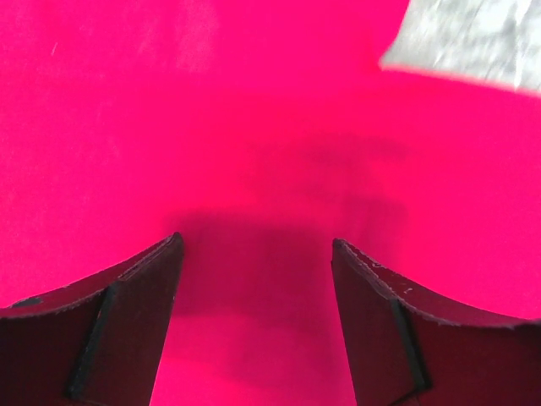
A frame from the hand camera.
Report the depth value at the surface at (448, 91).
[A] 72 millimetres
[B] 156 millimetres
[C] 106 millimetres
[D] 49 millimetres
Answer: B
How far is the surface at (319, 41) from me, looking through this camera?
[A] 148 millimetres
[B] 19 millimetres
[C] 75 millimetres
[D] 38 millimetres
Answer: A
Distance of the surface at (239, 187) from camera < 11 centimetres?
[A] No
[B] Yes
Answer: A
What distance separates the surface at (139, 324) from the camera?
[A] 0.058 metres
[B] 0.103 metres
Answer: B
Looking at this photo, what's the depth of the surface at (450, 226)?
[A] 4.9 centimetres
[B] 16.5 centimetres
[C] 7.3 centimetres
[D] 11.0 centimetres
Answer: B
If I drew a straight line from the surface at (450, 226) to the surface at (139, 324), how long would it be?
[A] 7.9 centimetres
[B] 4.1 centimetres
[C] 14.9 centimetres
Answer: C
